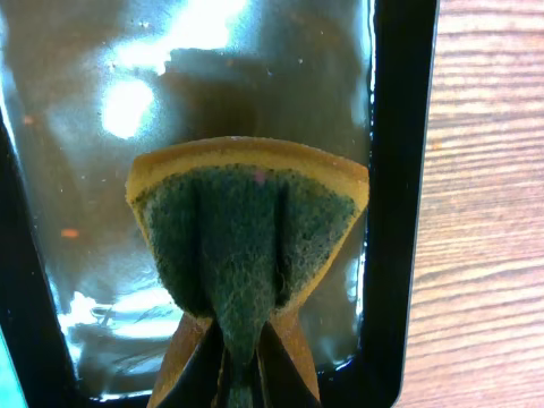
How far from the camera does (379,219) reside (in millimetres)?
195

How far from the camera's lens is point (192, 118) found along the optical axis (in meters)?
0.172

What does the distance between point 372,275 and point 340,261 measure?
1.9 centimetres

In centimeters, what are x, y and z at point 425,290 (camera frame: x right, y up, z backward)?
(9.4, -5.4, -23.5)

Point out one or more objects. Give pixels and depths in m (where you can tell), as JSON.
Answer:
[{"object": "folded green-and-yellow sponge", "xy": [243, 221], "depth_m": 0.086}, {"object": "black water tray", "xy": [396, 170]}]

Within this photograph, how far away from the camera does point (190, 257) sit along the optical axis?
88 millimetres

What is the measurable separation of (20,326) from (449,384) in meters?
0.271

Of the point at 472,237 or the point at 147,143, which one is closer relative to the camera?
the point at 147,143

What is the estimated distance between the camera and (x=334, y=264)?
210 mm

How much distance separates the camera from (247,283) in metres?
0.086

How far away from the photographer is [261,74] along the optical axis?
0.172 metres

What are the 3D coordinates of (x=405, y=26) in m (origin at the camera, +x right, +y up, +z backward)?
(0.055, 0.074, -0.158)

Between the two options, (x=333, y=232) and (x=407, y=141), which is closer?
(x=333, y=232)

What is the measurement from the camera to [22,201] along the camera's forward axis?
16.5 centimetres

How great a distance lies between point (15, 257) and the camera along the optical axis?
0.160 m

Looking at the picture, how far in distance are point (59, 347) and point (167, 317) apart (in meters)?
0.060

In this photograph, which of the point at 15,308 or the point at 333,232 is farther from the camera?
the point at 15,308

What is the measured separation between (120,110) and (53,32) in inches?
1.63
